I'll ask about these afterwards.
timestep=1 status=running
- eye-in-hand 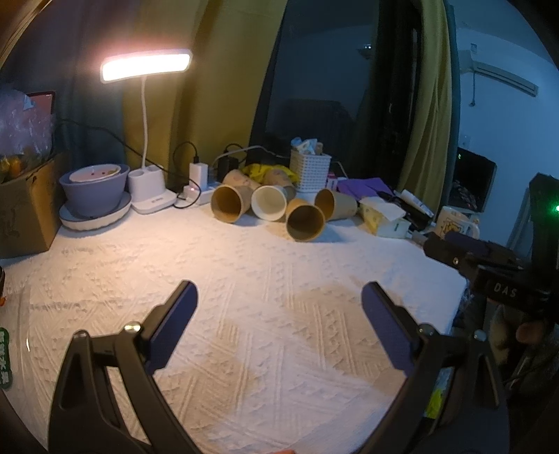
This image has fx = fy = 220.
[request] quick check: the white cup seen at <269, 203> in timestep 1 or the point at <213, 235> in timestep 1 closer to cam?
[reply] The point at <213, 235> in timestep 1.
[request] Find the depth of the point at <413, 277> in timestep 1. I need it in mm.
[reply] 320 mm.
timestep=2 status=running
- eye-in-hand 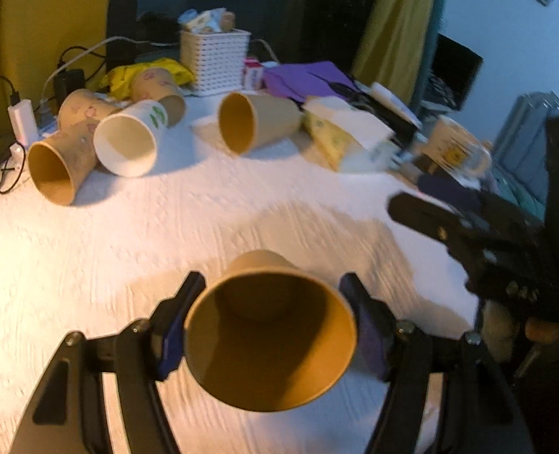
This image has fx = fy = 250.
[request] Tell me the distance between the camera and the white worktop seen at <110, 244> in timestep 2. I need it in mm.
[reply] 174 mm.
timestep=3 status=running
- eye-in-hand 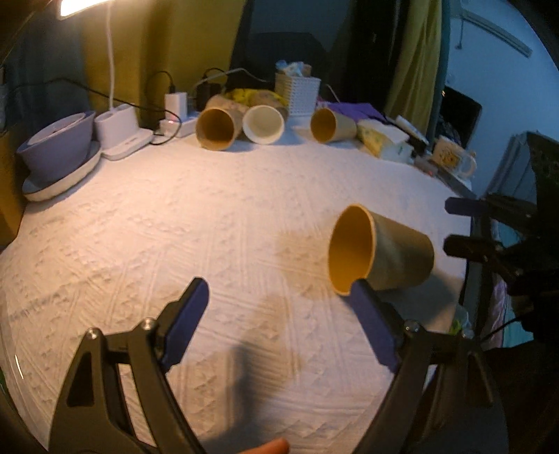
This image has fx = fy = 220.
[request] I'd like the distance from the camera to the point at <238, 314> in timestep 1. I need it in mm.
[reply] 223 mm.
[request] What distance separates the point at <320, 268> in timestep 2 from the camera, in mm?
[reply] 206 mm.
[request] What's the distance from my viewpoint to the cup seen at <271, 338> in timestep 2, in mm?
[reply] 131 mm.
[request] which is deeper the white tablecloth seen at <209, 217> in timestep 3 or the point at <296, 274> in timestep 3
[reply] The white tablecloth seen at <209, 217> in timestep 3.
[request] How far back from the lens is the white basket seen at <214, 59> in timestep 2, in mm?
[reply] 334 mm.
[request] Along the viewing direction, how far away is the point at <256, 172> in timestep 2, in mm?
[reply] 267 mm.
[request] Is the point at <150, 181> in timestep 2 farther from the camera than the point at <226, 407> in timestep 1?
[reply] Yes.
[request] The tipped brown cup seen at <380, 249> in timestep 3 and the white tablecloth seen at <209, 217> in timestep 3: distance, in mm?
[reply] 163 mm.
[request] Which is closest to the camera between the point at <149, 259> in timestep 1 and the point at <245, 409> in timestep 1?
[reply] The point at <245, 409> in timestep 1.
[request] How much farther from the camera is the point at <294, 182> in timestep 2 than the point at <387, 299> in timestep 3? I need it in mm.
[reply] 100 mm.
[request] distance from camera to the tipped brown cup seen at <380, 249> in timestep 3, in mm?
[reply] 124 mm.
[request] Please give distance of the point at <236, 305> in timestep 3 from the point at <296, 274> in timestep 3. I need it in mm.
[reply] 58 mm.
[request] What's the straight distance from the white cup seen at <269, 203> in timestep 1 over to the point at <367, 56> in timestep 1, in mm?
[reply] 1110 mm.
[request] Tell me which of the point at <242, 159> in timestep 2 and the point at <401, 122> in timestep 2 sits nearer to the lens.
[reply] The point at <242, 159> in timestep 2.
